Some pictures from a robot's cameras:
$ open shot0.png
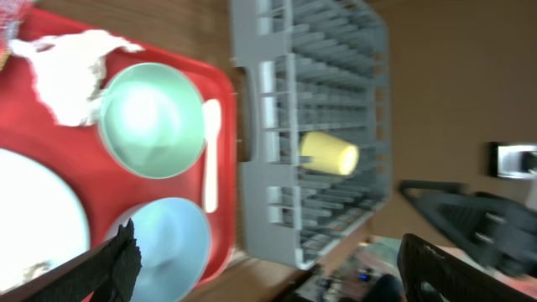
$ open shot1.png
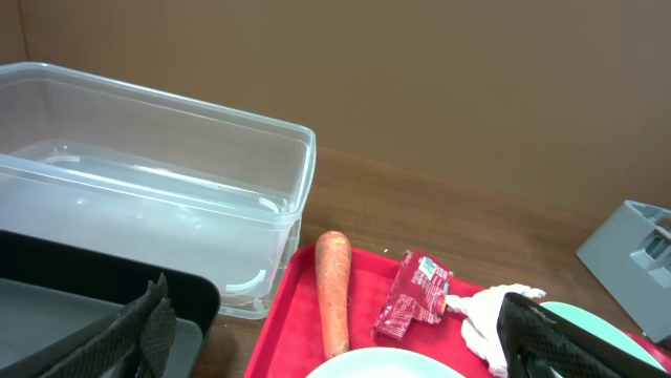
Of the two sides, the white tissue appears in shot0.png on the left.
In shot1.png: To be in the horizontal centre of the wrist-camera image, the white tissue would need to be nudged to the left.
